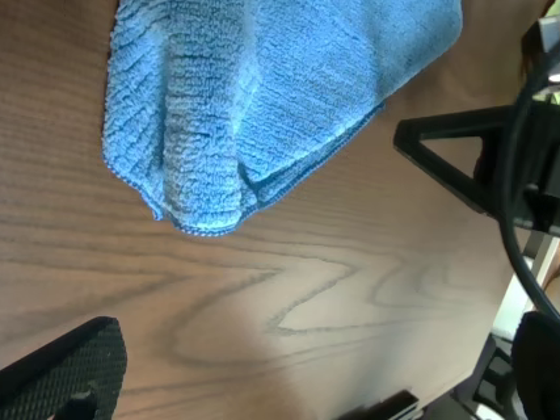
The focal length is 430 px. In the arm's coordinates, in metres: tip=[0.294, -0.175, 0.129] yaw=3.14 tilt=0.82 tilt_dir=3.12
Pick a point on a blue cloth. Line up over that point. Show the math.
Blue cloth: at (270, 38)
Where the gripper would land: (68, 160)
Offset right in the picture ≈ 0.108 m
Offset up in the picture ≈ 0.039 m
Picture right, in the arm's axes = (cos(yaw), sin(yaw)) = (cos(3.14), sin(3.14)) = (-1.000, 0.002)
Picture up, in the arm's axes = (-sin(yaw), cos(yaw)) = (-0.002, -1.000)
Move = offset right * picture right + offset up * picture up = 0.108 * (-1.000, 0.002) + 0.039 * (-0.002, -1.000) = (-0.108, -0.039) m
New position = tip + move = (0.294, -0.175) + (-0.108, -0.039) = (0.186, -0.214) m
Distance to move = sqrt((-0.108)^2 + (-0.039)^2) = 0.115 m
Lined up before moving (within 0.02 m)? 0.115 >= 0.02, so no
